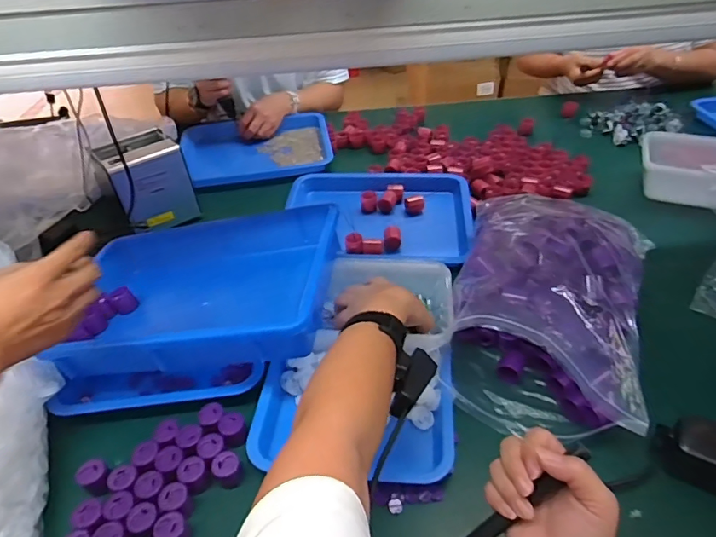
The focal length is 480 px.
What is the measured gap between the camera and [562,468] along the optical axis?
34.7 centimetres

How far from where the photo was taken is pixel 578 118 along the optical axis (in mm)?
1186

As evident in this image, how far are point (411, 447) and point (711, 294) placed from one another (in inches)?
20.19

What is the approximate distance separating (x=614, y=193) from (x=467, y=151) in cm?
32.0

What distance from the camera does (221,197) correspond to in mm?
929

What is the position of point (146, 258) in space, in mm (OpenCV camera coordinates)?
(-321, -15, 727)

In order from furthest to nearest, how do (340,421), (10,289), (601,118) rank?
(601,118)
(10,289)
(340,421)

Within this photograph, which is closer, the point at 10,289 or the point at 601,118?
the point at 10,289

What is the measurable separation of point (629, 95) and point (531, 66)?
0.285 m

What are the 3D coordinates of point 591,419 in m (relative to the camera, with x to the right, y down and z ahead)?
(0.257, 0.167, 0.529)

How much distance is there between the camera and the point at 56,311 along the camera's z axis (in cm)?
42.7

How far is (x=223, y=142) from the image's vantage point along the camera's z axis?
116.9 cm

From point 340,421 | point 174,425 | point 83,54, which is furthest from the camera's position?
point 174,425

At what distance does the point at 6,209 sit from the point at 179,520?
65.4 centimetres

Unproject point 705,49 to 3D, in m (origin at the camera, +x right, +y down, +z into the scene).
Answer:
(0.880, -0.556, 1.214)

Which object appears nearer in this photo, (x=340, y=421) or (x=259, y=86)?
(x=340, y=421)

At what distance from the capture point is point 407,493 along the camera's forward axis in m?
0.503

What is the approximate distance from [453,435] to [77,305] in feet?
1.317

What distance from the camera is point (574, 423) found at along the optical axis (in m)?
0.551

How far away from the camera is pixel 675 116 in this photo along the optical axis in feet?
3.723

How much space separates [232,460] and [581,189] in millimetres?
781

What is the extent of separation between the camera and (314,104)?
131.6 cm

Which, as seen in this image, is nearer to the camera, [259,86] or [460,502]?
[460,502]
